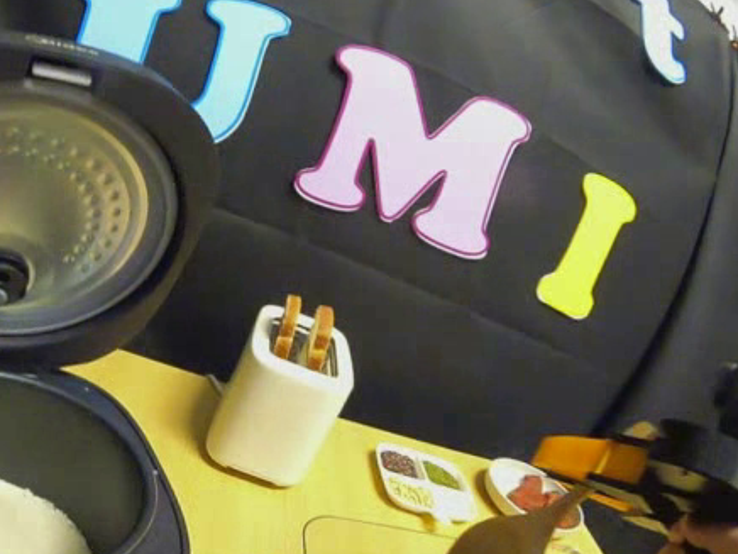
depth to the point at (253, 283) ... 834 millimetres
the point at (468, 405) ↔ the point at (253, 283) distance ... 493 millimetres
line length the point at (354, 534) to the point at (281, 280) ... 453 millimetres
